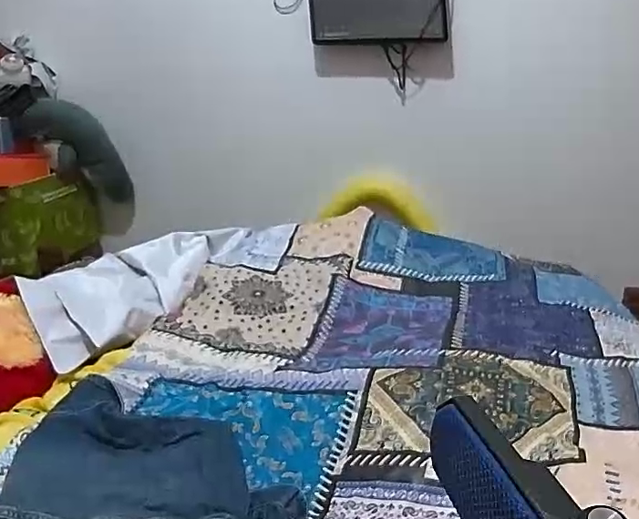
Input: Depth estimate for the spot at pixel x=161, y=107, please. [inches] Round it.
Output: ~71 inches
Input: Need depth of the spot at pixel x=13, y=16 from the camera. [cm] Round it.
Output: ~179 centimeters
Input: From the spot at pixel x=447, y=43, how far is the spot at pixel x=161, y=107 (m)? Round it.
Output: ~0.97 meters
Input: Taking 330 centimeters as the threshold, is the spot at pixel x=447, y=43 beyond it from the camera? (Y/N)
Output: N
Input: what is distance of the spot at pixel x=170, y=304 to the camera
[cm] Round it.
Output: ~92 centimeters
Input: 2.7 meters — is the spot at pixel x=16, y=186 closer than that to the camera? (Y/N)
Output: Y
